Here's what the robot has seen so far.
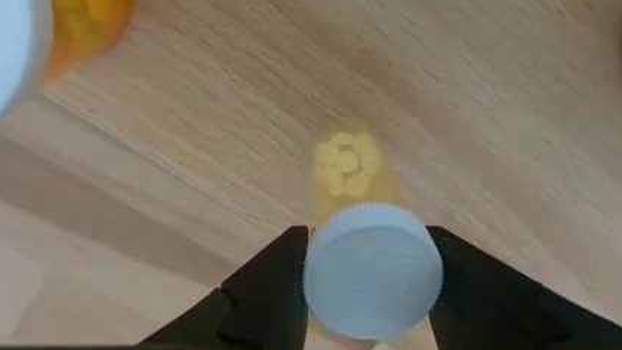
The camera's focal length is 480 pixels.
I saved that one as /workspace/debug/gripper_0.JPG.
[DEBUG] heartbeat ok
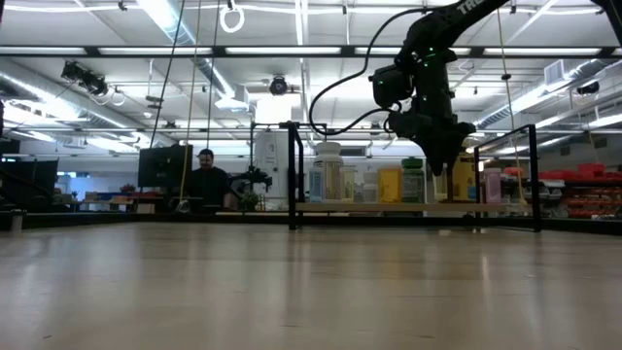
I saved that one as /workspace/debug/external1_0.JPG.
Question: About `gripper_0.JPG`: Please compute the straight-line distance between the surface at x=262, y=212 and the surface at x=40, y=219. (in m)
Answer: 0.108

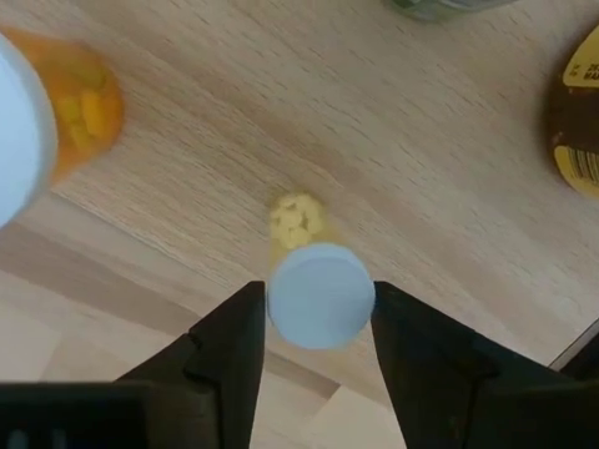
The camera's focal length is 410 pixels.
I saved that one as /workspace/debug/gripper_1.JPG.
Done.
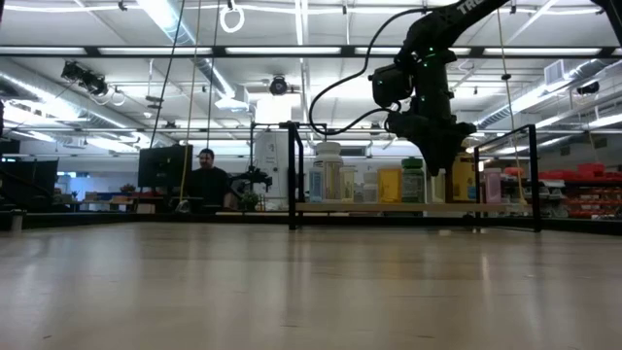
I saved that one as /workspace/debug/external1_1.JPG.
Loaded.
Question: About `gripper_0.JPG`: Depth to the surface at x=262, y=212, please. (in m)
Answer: 0.166

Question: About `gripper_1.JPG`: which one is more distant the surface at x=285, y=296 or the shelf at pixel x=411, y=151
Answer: shelf at pixel x=411, y=151

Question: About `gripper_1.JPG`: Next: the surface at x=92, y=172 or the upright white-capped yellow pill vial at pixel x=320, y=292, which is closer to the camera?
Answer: upright white-capped yellow pill vial at pixel x=320, y=292

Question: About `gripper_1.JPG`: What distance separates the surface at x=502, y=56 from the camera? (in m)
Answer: 0.147

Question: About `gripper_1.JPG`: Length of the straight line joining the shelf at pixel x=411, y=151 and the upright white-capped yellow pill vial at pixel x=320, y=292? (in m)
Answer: 0.084

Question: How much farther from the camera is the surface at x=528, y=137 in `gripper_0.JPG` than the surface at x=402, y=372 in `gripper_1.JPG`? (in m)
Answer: 0.075

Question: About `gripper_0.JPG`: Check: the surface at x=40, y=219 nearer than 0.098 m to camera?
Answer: no

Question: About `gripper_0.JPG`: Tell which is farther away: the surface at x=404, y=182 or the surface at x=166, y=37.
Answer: surface at x=404, y=182

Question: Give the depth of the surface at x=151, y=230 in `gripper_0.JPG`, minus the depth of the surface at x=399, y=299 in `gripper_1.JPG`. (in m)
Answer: 0.121

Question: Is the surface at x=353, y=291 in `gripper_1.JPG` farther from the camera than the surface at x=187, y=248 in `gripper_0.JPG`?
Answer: no

